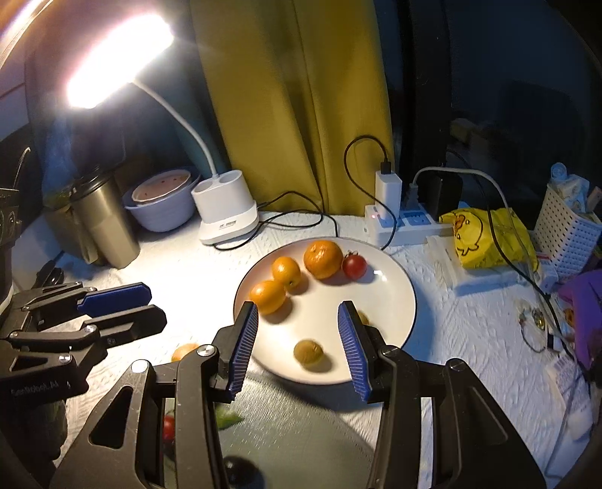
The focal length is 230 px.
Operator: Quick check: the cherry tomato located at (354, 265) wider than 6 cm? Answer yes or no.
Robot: No
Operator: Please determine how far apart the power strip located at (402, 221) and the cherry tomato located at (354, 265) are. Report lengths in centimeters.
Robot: Roughly 11.2 cm
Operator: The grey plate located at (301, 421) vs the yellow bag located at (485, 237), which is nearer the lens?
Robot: The grey plate
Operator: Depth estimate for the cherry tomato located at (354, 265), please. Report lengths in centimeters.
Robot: Roughly 24.9 cm
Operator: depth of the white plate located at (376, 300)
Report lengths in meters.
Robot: Roughly 0.231 m
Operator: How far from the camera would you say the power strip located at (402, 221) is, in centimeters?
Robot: Roughly 29.9 cm
